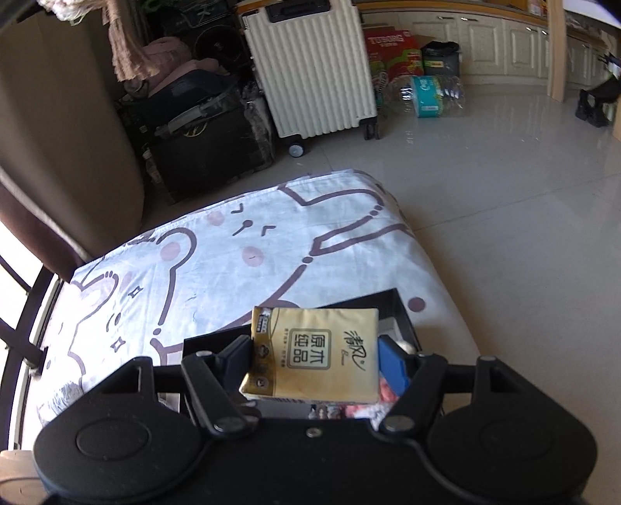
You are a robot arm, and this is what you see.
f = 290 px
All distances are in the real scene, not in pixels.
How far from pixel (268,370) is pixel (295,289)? They're about 21.8 cm apart.
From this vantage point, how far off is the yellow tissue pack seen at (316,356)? About 13.0 cm from the camera.
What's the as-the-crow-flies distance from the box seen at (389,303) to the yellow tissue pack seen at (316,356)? Just about 13.2 cm.
